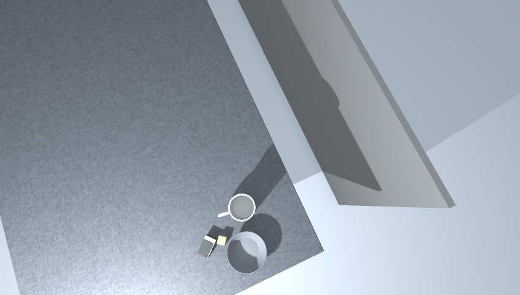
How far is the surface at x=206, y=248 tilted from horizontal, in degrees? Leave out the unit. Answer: 0
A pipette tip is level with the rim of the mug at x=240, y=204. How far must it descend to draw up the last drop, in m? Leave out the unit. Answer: 0.094
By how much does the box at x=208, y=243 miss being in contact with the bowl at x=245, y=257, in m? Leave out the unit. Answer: 0.040
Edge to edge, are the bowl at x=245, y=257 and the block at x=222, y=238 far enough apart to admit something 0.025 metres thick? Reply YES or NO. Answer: NO
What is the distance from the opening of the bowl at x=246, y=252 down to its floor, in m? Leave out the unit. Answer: 0.037
